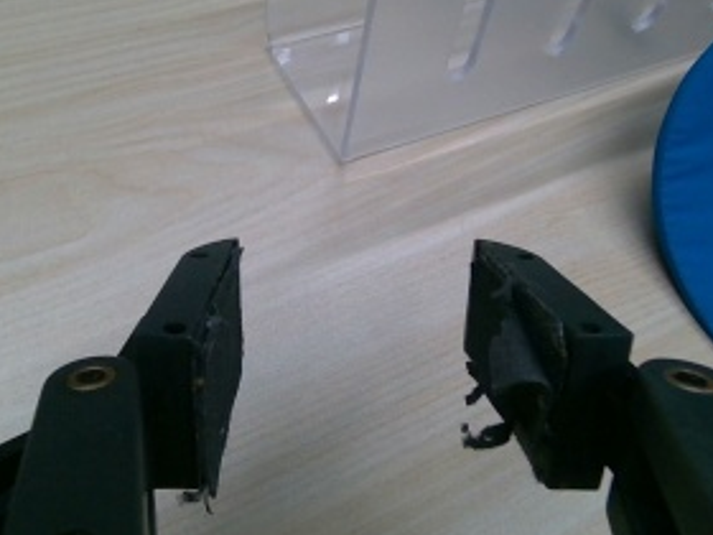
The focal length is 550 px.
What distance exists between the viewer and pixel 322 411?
138 millimetres

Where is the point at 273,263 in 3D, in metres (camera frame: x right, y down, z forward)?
(-0.024, -0.001, 0.158)

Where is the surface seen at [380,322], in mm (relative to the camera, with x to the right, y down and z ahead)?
(6, 15, 154)

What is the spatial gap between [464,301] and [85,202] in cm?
11.6

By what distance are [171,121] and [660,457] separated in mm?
167

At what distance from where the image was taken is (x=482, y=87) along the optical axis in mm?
181

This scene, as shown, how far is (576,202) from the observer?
0.189 metres

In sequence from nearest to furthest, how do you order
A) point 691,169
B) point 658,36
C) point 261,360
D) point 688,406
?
point 688,406, point 261,360, point 691,169, point 658,36

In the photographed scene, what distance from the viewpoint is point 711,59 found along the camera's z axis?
0.176 metres

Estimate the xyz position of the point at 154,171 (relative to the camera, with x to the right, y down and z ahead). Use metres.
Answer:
(-0.064, -0.030, 0.169)

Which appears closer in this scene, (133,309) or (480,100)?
(133,309)

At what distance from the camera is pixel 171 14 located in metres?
0.211

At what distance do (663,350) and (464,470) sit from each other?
71mm

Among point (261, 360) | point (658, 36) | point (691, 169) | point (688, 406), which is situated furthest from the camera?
point (658, 36)

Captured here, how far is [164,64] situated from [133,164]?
4.9 centimetres

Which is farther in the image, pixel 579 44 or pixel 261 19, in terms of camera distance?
pixel 261 19

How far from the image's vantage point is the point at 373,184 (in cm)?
18.0

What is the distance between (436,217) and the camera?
0.578 feet

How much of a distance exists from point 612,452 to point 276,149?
137mm

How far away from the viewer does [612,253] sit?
0.589 feet

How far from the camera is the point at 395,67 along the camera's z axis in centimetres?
15.3

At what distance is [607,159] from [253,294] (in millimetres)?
136

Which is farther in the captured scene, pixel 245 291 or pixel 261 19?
pixel 261 19
